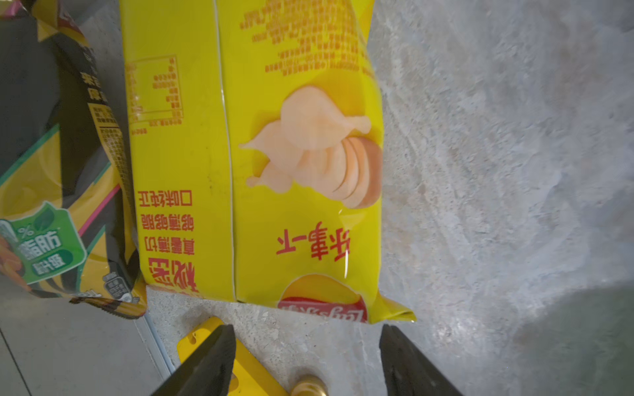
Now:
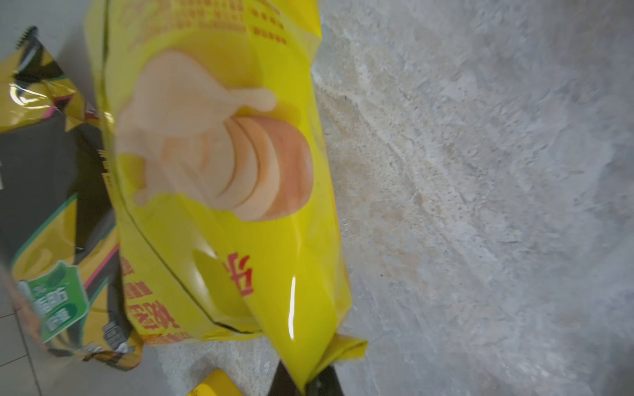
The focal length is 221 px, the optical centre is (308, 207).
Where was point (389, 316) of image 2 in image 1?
[381, 280]
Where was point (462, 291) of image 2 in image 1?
[440, 265]
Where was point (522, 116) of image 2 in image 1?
[511, 137]
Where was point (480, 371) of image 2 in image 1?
[440, 323]
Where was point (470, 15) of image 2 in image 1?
[494, 42]
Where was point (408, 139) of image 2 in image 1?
[423, 136]
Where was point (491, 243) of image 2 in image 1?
[467, 231]
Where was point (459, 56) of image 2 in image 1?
[478, 76]
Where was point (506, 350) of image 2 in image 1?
[461, 309]
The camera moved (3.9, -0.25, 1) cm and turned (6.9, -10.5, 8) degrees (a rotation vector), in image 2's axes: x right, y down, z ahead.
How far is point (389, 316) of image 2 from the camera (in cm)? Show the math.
Same point in image 1: (381, 280)
Lens distortion: small
Without the rotation = (381, 280) rotated by (-6.9, 10.5, -8) degrees = (448, 303)
Disparity in x = 448 - 389 = 59 px
Pixels from centre = 448 - 308 = 140 px
Depth = (focal length · move right - pixels from centre · move ahead) / disparity = (221 · 3.9 - 140 · 1) / 59 = (861.9 - 140) / 59 = 721.9 / 59 = 12.2 cm
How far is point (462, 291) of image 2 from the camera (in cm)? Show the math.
Same point in image 1: (440, 265)
Lens distortion: small
Without the rotation = (440, 265) rotated by (-6.9, 10.5, -8) degrees = (520, 280)
Disparity in x = 520 - 462 = 58 px
Pixels from centre = 520 - 308 = 212 px
Depth = (focal length · move right - pixels from centre · move ahead) / disparity = (221 · 3.9 - 212 · 1) / 58 = (861.9 - 212) / 58 = 649.9 / 58 = 11.2 cm
